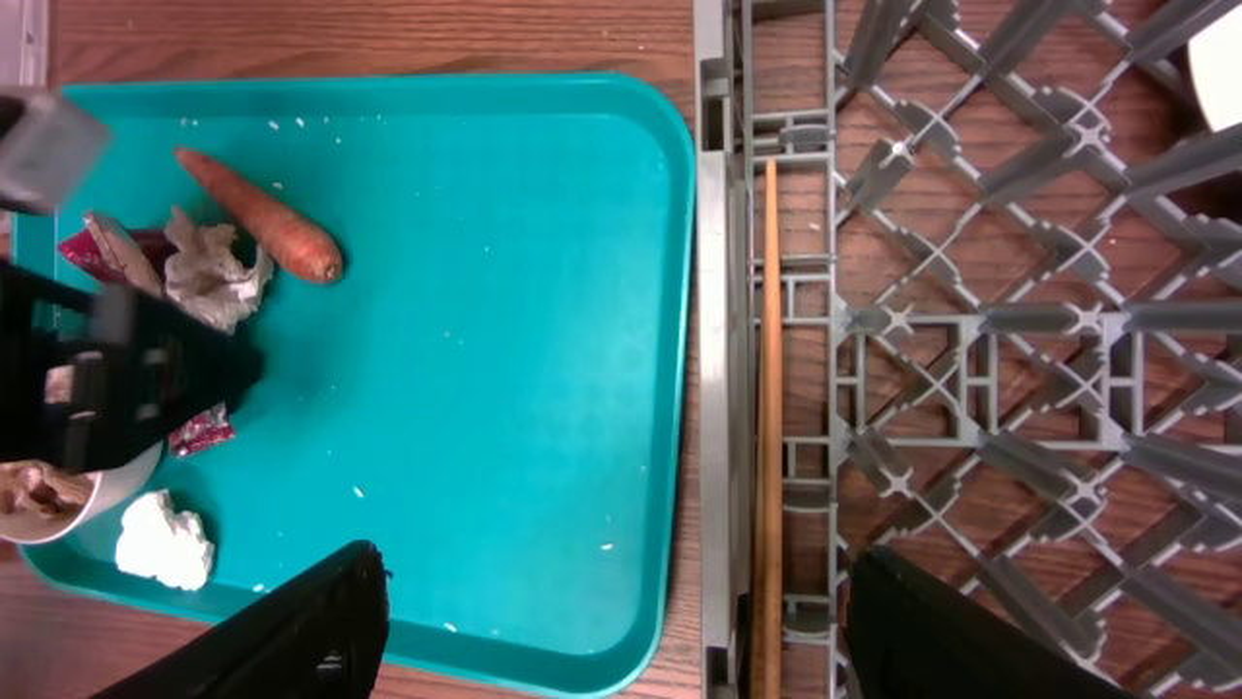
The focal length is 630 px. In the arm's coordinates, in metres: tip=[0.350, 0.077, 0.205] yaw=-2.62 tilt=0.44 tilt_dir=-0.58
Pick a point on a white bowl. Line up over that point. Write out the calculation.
White bowl: pixel (28, 527)
Going straight down, the gripper lands at: (688, 442)
Offset right in the image ≈ -0.375 m
Offset up in the image ≈ -0.076 m
Image right, in the arm's axes = (cos(yaw), sin(yaw)) = (cos(-2.62), sin(-2.62)) = (-0.867, -0.498)
Image up, in the arm's axes = (-sin(yaw), cos(yaw)) = (0.498, -0.867)
Move = offset right · image right + offset up · image up = -0.375 · (-0.867, -0.498) + (-0.076) · (0.498, -0.867) = (0.287, 0.253) m
Target = tip + move = (0.350, 0.077) + (0.287, 0.253) = (0.637, 0.330) m
Length of the move = √(0.287² + 0.253²) = 0.383 m
Lined up before the move (within 0.02 m)? 0.383 ≥ 0.02, so no
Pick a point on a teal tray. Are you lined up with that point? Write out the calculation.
Teal tray: pixel (468, 391)
Going straight down, the gripper lands at: (688, 442)
Offset right in the image ≈ -0.124 m
Offset up in the image ≈ 0.002 m
Image right, in the arm's axes = (cos(yaw), sin(yaw)) = (cos(-2.62), sin(-2.62)) = (-0.867, -0.498)
Image up, in the arm's axes = (-sin(yaw), cos(yaw)) = (0.498, -0.867)
Move = offset right · image right + offset up · image up = -0.124 · (-0.867, -0.498) + 0.002 · (0.498, -0.867) = (0.109, 0.060) m
Target = tip + move = (0.350, 0.077) + (0.109, 0.060) = (0.459, 0.137) m
Length of the move = √(0.109² + 0.060²) = 0.124 m
Lined up (within 0.02 m)? 0.124 ≥ 0.02, so no
